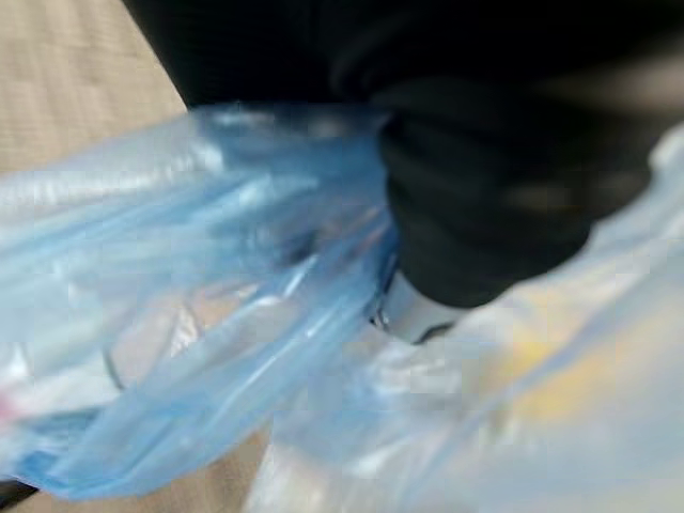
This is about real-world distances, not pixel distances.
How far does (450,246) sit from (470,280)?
0.014 meters

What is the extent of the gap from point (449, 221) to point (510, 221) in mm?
14

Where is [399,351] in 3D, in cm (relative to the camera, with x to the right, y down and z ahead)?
(2.0, 3.0, 13.1)

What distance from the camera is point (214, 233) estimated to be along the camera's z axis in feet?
0.396

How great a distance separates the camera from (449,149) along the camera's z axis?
2.73 inches

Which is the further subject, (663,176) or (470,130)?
(663,176)

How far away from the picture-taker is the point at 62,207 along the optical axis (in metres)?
0.090

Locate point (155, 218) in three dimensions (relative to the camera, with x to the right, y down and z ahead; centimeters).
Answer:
(-5.1, -1.5, 8.8)

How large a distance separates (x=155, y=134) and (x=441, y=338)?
0.120m

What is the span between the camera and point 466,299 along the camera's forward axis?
105 mm

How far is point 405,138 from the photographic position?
76 millimetres

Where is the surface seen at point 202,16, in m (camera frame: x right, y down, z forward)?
(-0.035, -0.062, 0.080)

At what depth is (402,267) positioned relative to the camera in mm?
115

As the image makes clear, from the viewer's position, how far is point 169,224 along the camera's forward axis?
8.9 cm

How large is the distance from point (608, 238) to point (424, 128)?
0.139 meters

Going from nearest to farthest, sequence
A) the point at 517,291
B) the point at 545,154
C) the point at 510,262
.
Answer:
the point at 545,154 < the point at 510,262 < the point at 517,291

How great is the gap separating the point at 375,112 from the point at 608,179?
0.086 m

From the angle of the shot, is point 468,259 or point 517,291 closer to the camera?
point 468,259

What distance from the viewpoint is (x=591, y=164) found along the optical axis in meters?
0.061

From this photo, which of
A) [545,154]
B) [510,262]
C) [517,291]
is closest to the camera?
[545,154]

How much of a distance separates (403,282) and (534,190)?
0.061 meters

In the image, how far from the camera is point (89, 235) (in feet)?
0.305
